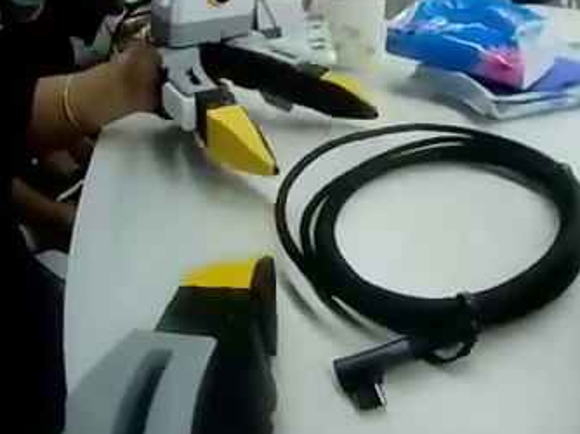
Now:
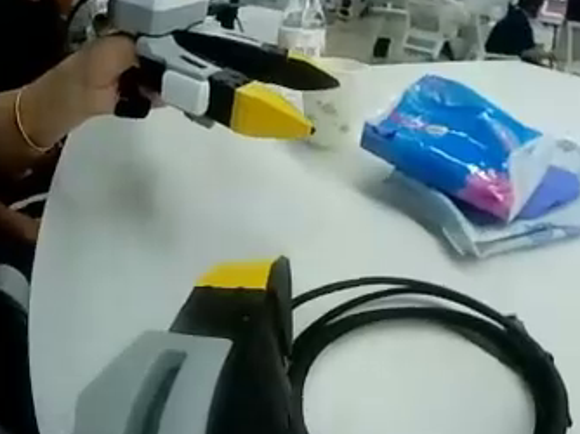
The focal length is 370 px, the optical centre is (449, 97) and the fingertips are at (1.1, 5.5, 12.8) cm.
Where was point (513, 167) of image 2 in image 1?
[522, 42]
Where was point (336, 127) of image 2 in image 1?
[362, 50]
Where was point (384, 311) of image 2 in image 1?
[412, 154]
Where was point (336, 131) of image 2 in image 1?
[362, 54]
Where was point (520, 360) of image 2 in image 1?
[541, 177]
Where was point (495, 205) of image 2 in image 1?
[509, 73]
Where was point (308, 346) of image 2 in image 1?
[341, 183]
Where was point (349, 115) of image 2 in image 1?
[374, 36]
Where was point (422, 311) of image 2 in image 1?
[448, 151]
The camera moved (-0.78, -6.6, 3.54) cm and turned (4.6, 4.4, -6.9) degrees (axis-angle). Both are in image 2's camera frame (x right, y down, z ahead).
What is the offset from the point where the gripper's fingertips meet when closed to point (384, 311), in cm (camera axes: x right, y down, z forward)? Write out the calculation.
Match in image 1: (412, 154)
Lens distortion: too large to triangulate
Depth ≈ 16.5 cm
Right of the camera ≈ -3.3 cm
Down from the camera ≈ 11.0 cm
Offset = (right, down, depth) - fingertips = (-3.3, 11.0, 16.5) - (1.1, 5.5, 12.8) = (-4.4, 5.5, 3.7) cm
If I closed now, would that point be between the fingertips? no
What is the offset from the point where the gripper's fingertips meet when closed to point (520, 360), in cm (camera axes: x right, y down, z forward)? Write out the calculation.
Match in image 1: (541, 177)
Lens distortion: too large to triangulate
Depth ≈ 14.0 cm
Right of the camera ≈ 3.3 cm
Down from the camera ≈ 12.5 cm
Offset = (right, down, depth) - fingertips = (3.3, 12.5, 14.0) - (1.1, 5.5, 12.8) = (2.2, 7.0, 1.2) cm
If I closed now, would that point be between the fingertips? no
